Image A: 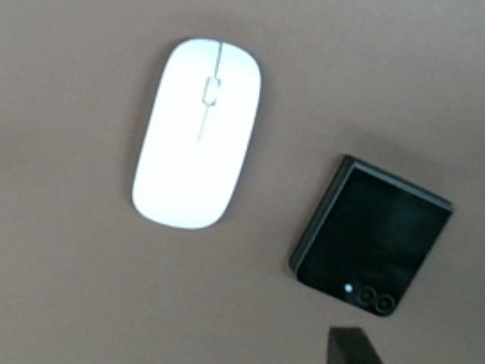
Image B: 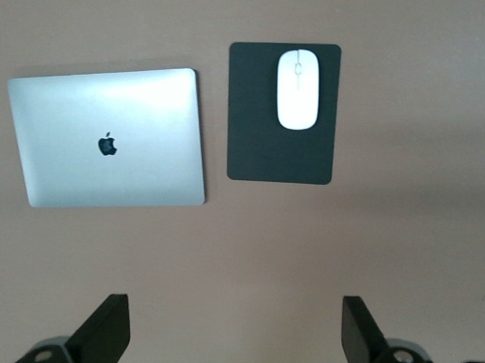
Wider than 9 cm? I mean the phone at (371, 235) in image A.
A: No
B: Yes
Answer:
A: No
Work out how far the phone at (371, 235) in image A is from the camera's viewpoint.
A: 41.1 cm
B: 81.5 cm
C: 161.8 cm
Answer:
A: 41.1 cm
